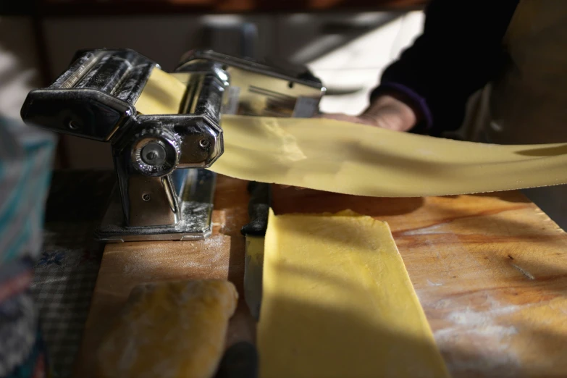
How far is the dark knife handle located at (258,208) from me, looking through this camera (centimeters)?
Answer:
about 54.8 centimeters
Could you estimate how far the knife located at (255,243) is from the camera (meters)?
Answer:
about 0.510 meters
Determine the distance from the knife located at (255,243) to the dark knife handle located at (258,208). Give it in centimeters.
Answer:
about 4.8 centimeters
